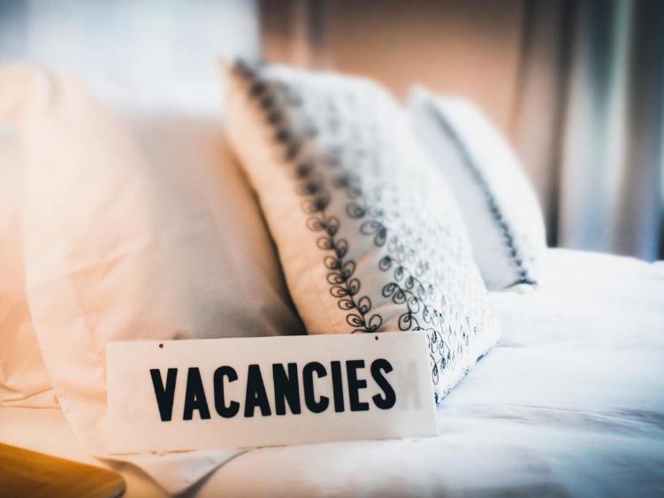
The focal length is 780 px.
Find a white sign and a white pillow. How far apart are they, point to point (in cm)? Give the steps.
White sign: at (267, 392), depth ≈ 75.4 cm
White pillow: at (100, 249), depth ≈ 79.8 cm
Gap in the image plane ≈ 21.9 cm
Depth gap = 79.8 - 75.4 = 4.4 cm
Total distance = √(gap in the image plane² + depth gap²) = √(21.9² + 4.4²) = 22.3 cm
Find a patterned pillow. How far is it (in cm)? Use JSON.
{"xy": [359, 213], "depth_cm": 82.7}
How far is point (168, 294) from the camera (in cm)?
77.6
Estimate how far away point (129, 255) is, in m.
0.789
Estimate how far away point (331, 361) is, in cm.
76.9
